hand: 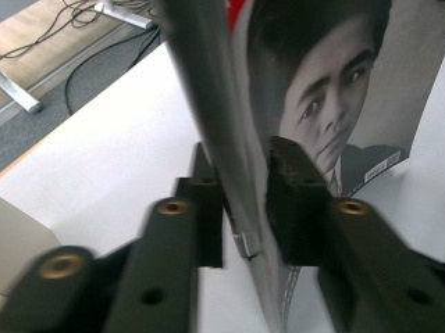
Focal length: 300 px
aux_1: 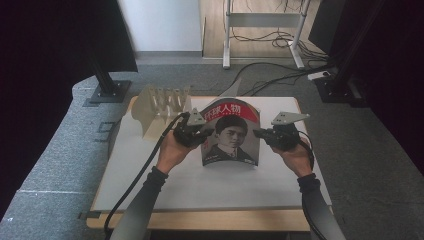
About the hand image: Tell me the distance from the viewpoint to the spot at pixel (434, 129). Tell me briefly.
That's 29.9 centimetres.
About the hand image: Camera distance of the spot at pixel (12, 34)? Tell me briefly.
That's 200.6 centimetres.
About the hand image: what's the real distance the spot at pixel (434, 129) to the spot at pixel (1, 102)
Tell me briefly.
approx 190.2 centimetres
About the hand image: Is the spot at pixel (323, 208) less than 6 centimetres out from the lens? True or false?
false
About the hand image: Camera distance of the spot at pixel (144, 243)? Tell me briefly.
I'd say 6.6 centimetres.
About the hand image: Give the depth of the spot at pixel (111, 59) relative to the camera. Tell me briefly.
166.6 centimetres.
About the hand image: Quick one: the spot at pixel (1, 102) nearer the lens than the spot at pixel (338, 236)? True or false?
false
